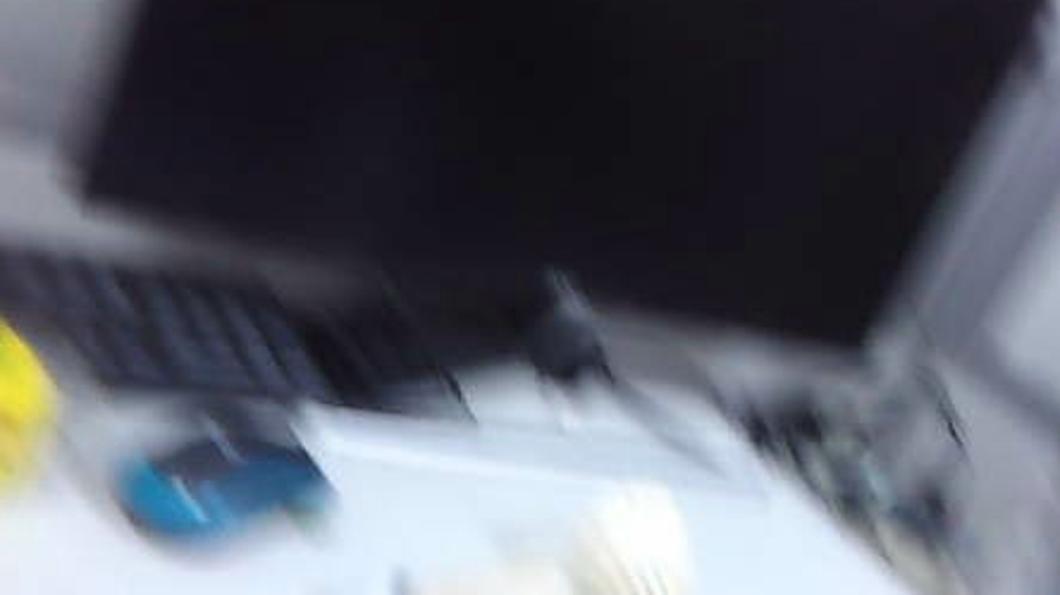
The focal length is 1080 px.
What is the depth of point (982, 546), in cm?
79.9
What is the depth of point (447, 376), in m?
0.656
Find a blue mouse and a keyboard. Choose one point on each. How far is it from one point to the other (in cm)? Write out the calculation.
Blue mouse: pixel (213, 486), depth ~ 43.2 cm
Keyboard: pixel (149, 326), depth ~ 53.0 cm
Gap across the image ~ 9.0 cm
Depth gap = 53.0 - 43.2 = 9.8 cm
Total distance = sqrt(gap across the image**2 + depth gap**2) = sqrt(9.0**2 + 9.8**2) = 13.3 cm
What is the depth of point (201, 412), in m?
0.526
